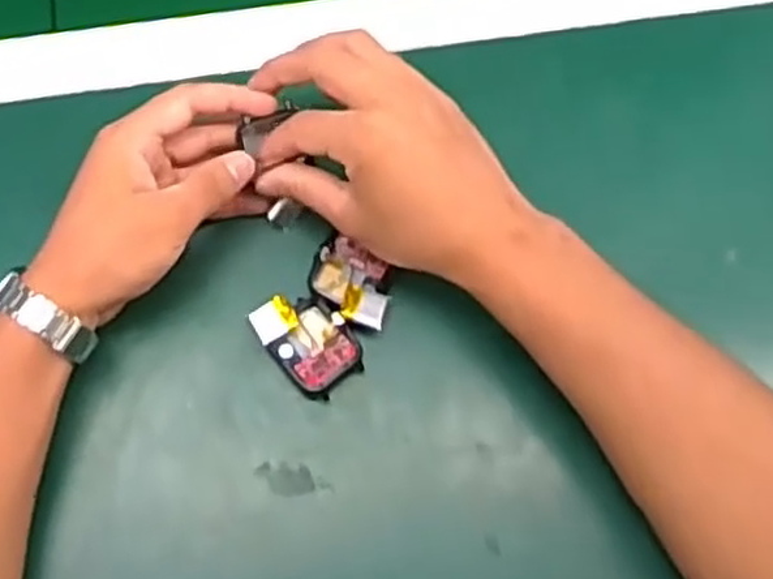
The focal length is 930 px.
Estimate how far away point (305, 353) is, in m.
0.462
